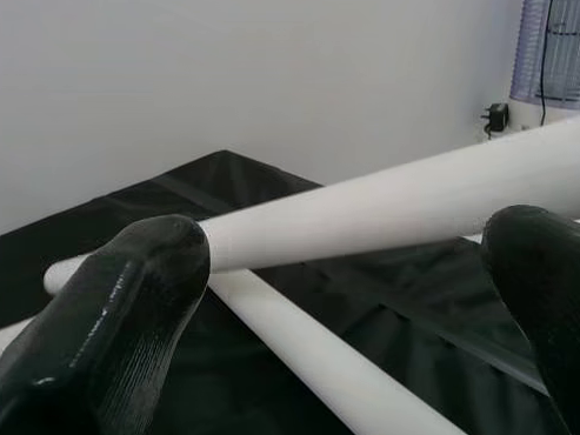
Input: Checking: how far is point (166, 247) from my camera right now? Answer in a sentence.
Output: It's about 8.2 centimeters away.
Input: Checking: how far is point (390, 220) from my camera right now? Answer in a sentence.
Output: It's about 19.4 centimeters away.
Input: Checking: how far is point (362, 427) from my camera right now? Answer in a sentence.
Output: It's about 20.7 centimeters away.
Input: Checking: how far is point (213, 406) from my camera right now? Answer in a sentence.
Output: It's about 25.8 centimeters away.
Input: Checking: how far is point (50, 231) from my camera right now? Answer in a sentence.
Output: It's about 43.5 centimeters away.
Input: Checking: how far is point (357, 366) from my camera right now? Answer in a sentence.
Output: It's about 23.0 centimeters away.
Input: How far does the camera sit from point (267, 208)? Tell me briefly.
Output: Depth: 22.9 centimeters.
